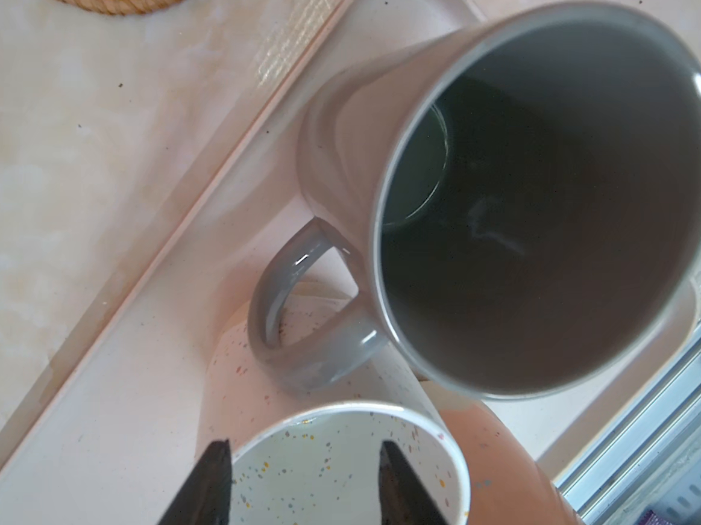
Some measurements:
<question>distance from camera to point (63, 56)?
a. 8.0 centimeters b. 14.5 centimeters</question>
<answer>b</answer>
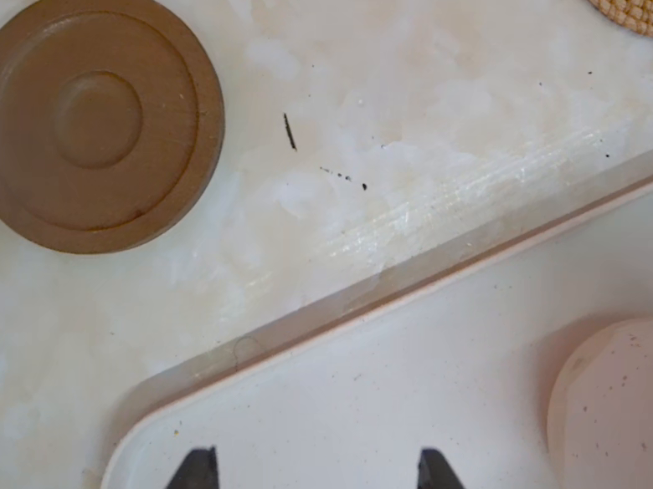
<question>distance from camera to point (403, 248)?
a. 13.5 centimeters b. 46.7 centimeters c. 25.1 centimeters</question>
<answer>c</answer>
